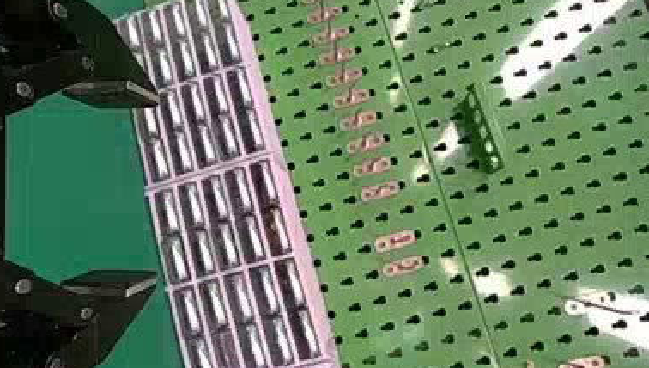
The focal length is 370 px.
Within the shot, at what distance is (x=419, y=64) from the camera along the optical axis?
30.13 inches

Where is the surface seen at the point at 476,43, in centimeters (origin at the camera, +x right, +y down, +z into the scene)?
(30.9, -28.5, 76.3)

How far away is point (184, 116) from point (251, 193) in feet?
0.592

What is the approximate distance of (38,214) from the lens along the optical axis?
0.384 m

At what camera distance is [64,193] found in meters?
0.430

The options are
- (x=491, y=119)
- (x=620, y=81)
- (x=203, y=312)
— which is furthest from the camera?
(x=620, y=81)

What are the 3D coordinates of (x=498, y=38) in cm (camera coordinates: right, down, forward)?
(35.4, -29.5, 76.1)

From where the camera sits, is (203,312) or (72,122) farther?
(203,312)

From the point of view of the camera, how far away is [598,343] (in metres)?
0.659

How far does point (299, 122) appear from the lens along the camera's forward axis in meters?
0.767

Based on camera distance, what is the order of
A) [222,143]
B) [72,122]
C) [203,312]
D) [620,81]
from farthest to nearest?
[620,81] > [222,143] > [203,312] > [72,122]

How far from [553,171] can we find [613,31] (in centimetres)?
30.8

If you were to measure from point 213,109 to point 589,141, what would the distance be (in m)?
0.701

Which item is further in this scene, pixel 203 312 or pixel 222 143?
pixel 222 143

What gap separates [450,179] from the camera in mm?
726

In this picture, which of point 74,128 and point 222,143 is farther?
point 222,143

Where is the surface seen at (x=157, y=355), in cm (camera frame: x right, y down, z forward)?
(-23.7, 24.2, 51.2)

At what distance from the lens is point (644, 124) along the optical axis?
2.329 feet

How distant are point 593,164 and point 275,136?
606mm

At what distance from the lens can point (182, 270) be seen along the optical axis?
22.80 inches

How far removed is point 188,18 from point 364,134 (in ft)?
1.280

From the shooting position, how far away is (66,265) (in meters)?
0.400

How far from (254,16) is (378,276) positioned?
610mm
